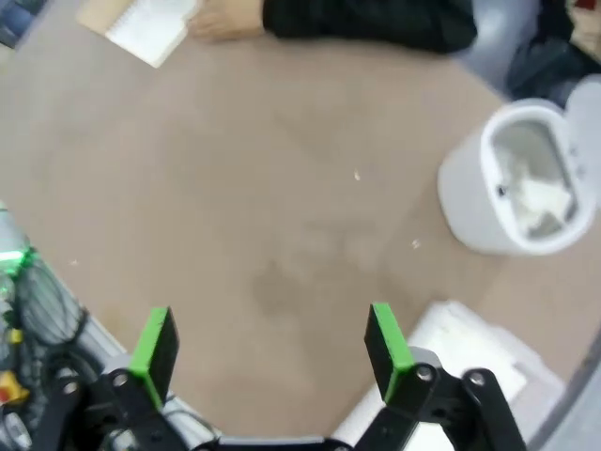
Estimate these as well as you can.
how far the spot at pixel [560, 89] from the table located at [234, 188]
Roughly 112.2 centimeters.
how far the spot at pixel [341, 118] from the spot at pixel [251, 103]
Roughly 11.8 centimeters.
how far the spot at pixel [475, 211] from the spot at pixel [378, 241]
Roughly 12.9 centimeters.
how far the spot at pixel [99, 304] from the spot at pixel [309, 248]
Roughly 31.9 centimeters.
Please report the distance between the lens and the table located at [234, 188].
Roughly 41.8 centimeters.
